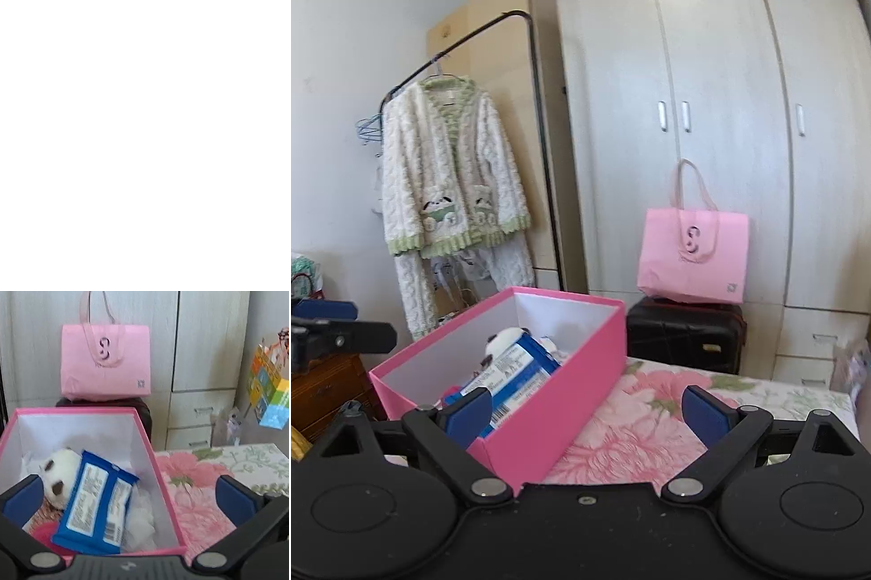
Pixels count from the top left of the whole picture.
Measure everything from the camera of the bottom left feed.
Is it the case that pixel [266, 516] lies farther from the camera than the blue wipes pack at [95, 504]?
No
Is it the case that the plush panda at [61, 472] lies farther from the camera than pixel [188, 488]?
No
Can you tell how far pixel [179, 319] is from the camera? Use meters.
1.055
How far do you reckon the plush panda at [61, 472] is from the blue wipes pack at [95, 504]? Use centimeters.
5.9
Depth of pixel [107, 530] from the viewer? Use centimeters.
30.6
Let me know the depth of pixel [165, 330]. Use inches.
41.9
